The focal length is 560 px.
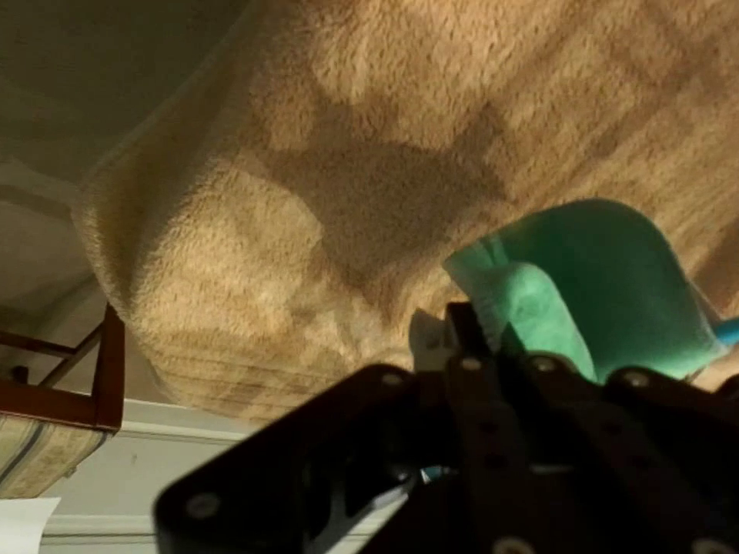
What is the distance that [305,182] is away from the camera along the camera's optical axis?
27.5cm

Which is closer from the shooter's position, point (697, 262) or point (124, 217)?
point (124, 217)

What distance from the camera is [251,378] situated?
388 millimetres

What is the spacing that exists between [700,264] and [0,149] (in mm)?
1183

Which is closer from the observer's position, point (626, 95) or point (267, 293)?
point (626, 95)

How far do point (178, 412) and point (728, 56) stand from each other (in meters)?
1.826

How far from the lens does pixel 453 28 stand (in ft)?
0.779

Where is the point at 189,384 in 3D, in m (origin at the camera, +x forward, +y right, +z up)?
(0.377, -0.120, -0.072)

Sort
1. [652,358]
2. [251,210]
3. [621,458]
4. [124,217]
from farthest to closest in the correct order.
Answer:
[124,217], [251,210], [652,358], [621,458]

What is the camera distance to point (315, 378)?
40.5 cm

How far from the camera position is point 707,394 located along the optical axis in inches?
4.53

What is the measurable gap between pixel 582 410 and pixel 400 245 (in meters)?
0.226

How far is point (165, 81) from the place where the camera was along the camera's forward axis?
105.2 centimetres

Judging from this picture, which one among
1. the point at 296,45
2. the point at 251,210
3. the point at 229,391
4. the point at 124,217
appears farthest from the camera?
the point at 229,391

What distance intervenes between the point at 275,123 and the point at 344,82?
0.035 m

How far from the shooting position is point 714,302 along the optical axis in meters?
0.430

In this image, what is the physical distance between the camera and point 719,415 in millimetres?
107

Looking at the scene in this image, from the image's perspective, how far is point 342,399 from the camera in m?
0.112

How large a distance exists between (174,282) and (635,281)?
227 mm

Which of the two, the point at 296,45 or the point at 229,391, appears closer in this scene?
the point at 296,45

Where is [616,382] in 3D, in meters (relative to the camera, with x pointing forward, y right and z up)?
(0.120, 0.053, -0.023)

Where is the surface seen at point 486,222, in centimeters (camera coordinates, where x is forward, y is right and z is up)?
(32.8, 6.8, 3.2)

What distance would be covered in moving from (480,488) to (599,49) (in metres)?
0.245
